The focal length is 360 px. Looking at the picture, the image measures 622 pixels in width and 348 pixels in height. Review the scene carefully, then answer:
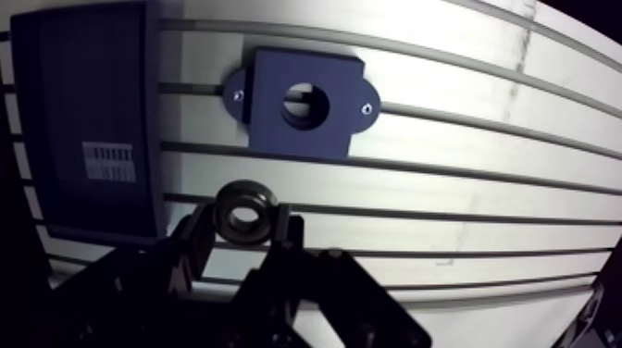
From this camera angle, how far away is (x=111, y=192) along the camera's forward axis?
0.941 ft

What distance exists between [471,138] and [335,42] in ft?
0.487

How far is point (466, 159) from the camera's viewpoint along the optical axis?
0.993ft

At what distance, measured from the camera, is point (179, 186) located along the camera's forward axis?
0.296m

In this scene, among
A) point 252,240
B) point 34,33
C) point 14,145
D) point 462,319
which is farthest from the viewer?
point 462,319

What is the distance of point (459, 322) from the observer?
0.412 metres

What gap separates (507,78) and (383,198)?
0.160m

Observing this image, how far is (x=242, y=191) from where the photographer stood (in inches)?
6.65

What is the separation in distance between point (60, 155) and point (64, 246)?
12.2 cm

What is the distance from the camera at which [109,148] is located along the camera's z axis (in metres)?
0.266

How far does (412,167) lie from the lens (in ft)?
1.014

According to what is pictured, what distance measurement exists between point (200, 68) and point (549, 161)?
34.7 cm

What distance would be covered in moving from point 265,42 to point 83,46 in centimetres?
14.6

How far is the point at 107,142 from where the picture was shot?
26.4cm

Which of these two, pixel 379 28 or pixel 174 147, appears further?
pixel 174 147

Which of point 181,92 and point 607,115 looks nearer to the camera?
point 181,92

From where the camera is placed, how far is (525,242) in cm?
36.5

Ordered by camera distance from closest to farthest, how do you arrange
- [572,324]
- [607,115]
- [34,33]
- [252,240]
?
[252,240] < [34,33] < [607,115] < [572,324]

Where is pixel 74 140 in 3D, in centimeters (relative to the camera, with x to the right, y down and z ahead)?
(-20.3, -3.8, 25.9)

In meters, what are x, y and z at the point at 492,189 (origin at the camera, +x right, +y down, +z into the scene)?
(0.187, 0.006, 0.322)

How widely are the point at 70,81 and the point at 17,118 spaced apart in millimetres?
85

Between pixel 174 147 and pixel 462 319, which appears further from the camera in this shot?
pixel 462 319

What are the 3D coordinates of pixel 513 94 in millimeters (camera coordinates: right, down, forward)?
(185, -80, 273)
